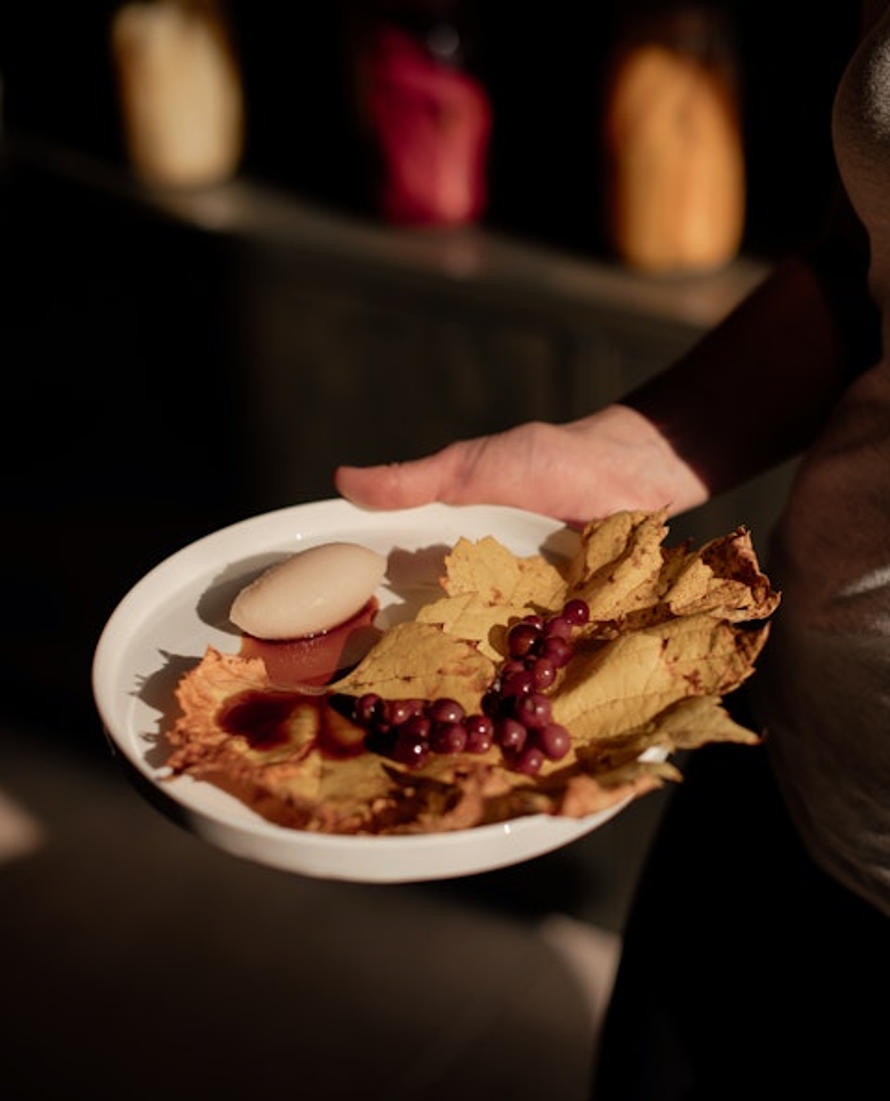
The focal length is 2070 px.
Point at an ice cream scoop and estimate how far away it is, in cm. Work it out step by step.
Location: (308, 592)
Endpoints: (232, 621), (384, 560)
Apparent size = √((384 - 232)² + (621 - 560)²) = 164 px
Physical size ≈ 6.3 cm
Depth = focal length · physical size / apparent size = 2070 · 6.3 / 164 = 79.5 cm
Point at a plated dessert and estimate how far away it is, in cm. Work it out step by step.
Location: (473, 679)
Endpoints: (162, 740), (768, 629)
Apparent size = √((768 - 162)² + (740 - 629)²) = 616 px
Physical size ≈ 22.1 cm
Depth = focal length · physical size / apparent size = 2070 · 22.1 / 616 = 74.3 cm
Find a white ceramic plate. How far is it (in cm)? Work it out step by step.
Location: (201, 623)
Endpoints: (112, 616), (623, 805)
Apparent size = √((623 - 112)² + (805 - 616)²) = 545 px
Physical size ≈ 20.7 cm
Depth = focal length · physical size / apparent size = 2070 · 20.7 / 545 = 78.6 cm
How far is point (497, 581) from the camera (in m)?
0.799
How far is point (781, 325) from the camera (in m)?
0.886
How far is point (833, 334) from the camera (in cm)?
87.7
